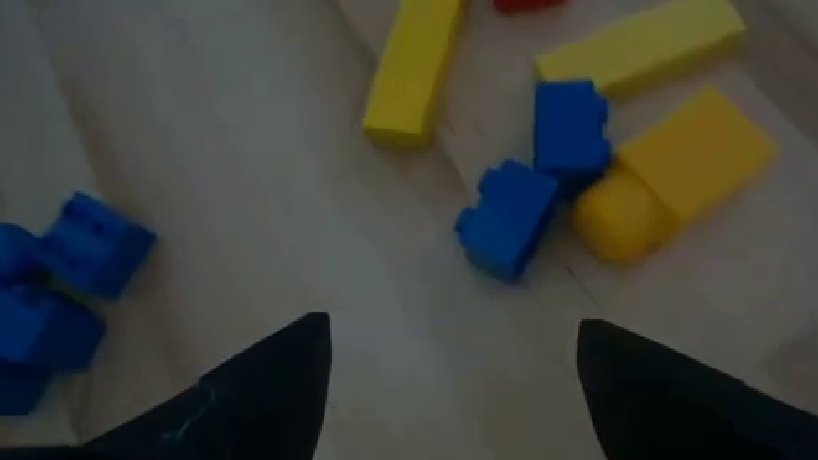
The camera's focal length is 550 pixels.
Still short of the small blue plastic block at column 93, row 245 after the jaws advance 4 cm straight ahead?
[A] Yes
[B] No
[A] Yes
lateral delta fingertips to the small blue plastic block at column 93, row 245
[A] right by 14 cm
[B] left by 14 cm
[B] left by 14 cm
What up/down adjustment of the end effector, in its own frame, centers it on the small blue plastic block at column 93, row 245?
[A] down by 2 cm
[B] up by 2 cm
[A] down by 2 cm
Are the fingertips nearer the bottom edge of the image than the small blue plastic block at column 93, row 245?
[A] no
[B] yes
[B] yes
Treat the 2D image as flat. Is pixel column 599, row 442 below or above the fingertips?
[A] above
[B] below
[B] below
